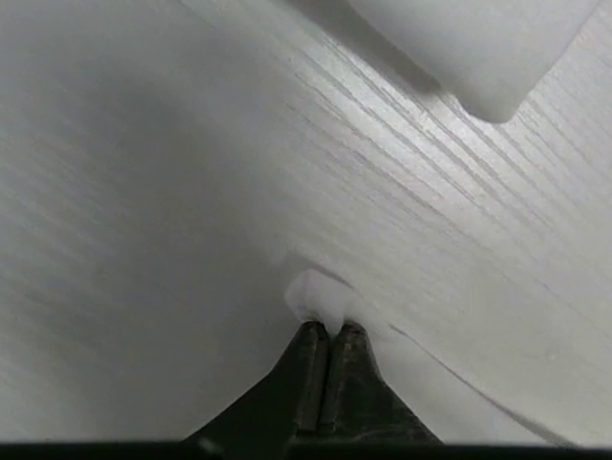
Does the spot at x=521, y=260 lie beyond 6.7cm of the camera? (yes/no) Yes.
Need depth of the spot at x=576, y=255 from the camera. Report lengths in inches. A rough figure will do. About 6in from the camera.
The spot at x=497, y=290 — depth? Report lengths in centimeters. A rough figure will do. Around 15cm.
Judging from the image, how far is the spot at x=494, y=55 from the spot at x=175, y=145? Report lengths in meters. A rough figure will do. It's about 0.07m.
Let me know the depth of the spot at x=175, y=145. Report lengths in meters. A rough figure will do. It's 0.14m away.
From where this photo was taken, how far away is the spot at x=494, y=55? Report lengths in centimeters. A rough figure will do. The camera is 10cm from the spot at x=494, y=55.
